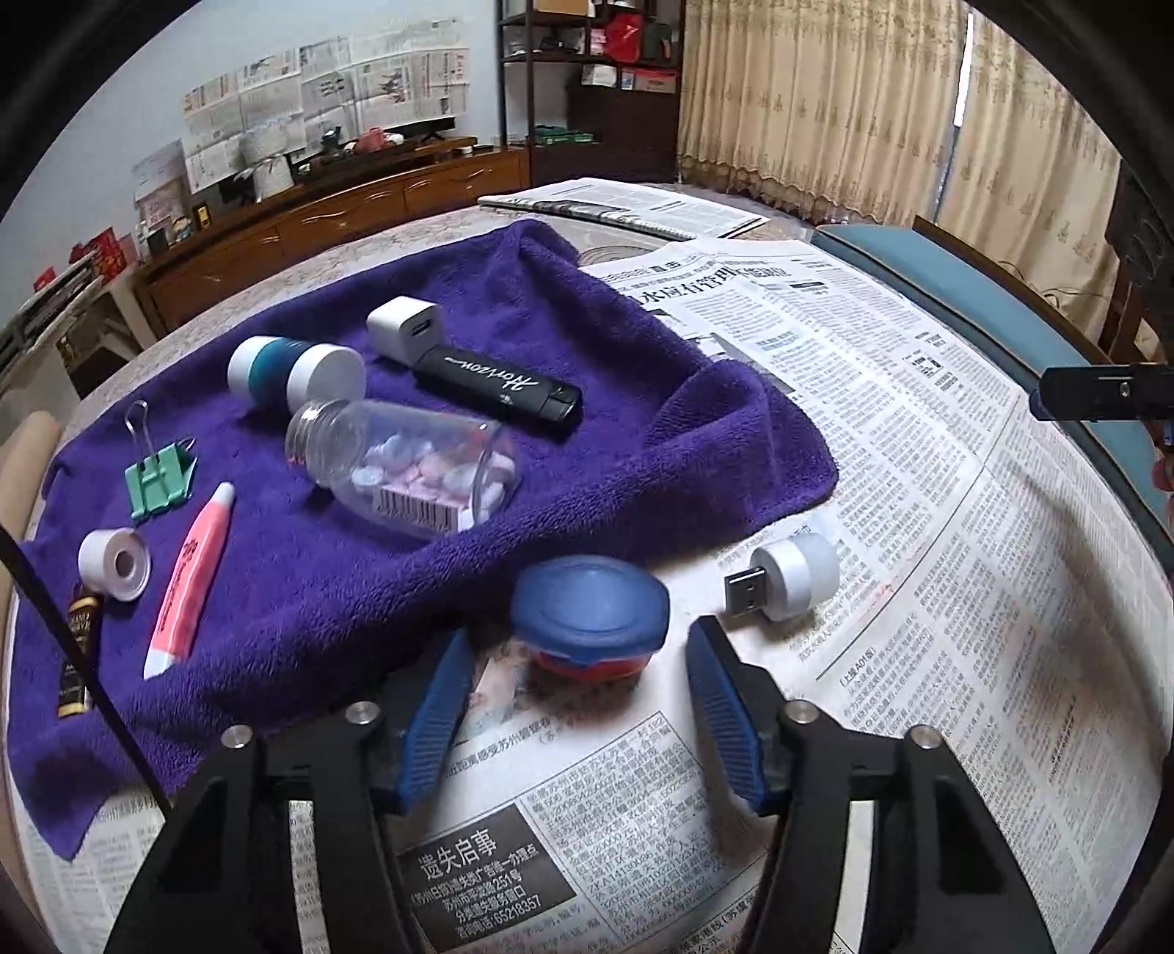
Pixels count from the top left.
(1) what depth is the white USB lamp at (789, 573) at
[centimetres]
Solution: 11 centimetres.
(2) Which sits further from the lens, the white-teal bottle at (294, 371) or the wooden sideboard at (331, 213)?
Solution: The wooden sideboard.
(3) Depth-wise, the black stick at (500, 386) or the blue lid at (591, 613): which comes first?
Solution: The blue lid.
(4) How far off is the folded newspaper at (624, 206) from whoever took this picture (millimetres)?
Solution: 394 millimetres.
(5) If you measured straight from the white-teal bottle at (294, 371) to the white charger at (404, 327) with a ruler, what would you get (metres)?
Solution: 0.06 metres.
